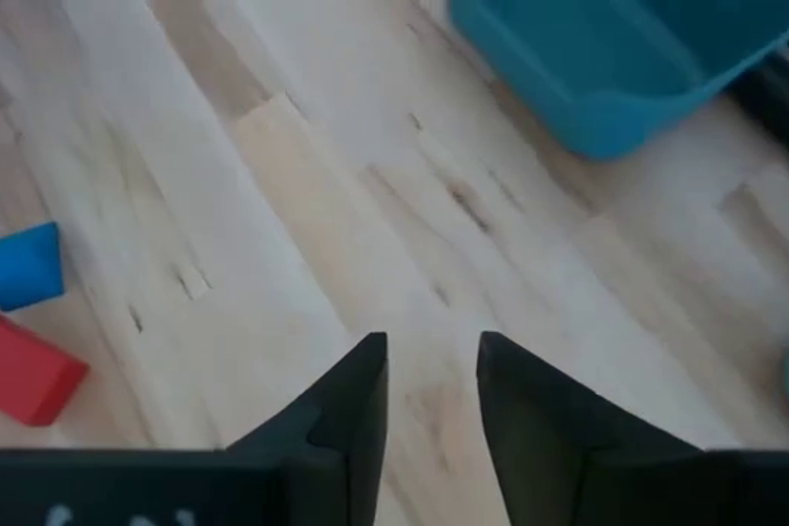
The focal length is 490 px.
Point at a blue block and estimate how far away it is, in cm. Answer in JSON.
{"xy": [17, 266], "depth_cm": 22.5}
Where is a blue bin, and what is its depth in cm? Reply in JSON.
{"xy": [611, 65], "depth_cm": 25.4}
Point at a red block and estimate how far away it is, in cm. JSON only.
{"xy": [20, 374], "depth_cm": 20.8}
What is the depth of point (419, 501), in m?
0.197
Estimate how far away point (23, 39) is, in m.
0.287
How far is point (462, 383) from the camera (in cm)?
21.1
